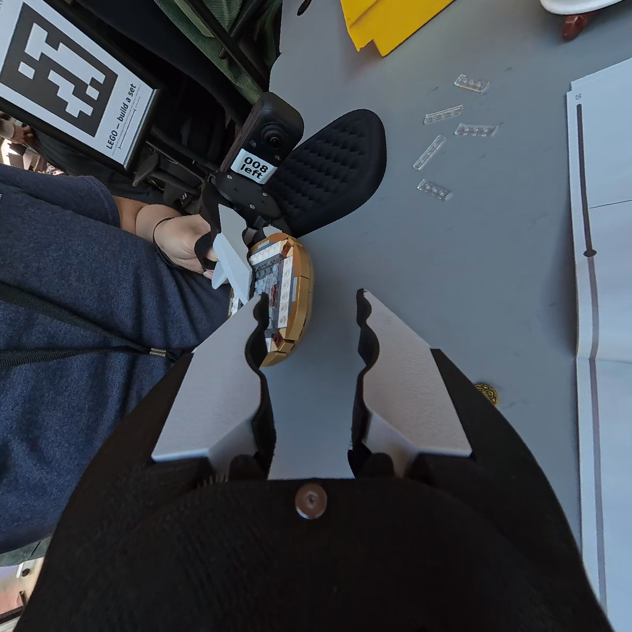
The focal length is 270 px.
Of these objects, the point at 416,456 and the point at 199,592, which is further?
the point at 416,456

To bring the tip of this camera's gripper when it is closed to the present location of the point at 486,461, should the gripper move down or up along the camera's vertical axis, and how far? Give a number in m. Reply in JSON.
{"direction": "down", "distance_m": 0.046}

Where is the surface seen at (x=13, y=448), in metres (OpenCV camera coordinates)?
(-0.255, 0.112, 0.224)

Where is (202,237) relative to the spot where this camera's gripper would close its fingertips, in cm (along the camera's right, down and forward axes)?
(-10.3, -5.9, 9.2)

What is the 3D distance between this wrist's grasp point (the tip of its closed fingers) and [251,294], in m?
0.07

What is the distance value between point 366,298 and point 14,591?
252.8 cm

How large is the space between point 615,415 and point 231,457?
0.607 feet

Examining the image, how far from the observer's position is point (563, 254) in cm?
16.4

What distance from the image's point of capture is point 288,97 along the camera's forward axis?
429mm

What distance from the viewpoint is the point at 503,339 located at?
0.565 feet

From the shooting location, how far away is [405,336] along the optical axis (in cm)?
10.0

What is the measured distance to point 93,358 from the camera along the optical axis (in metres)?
0.26

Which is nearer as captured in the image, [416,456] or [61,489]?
[416,456]

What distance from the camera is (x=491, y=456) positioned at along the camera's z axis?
61 millimetres

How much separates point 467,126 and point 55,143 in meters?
1.58

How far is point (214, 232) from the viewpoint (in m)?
0.22

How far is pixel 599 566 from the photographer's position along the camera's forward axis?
0.12m

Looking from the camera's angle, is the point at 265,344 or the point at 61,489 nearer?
the point at 265,344

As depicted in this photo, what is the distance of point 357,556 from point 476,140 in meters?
0.28

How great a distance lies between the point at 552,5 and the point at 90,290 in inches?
17.76

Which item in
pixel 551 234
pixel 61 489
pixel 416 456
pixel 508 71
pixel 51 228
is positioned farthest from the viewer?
pixel 51 228

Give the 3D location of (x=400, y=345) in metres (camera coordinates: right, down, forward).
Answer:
(0.030, 0.011, 0.095)

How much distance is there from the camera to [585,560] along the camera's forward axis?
128 mm

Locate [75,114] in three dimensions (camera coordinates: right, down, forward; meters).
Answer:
(-0.539, -0.452, 0.594)

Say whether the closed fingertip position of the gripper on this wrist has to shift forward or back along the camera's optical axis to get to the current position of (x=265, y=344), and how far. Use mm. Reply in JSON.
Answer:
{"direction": "back", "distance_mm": 44}

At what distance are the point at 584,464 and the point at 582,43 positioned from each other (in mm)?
276

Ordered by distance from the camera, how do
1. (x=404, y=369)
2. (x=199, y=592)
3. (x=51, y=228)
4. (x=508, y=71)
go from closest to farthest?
(x=199, y=592), (x=404, y=369), (x=508, y=71), (x=51, y=228)
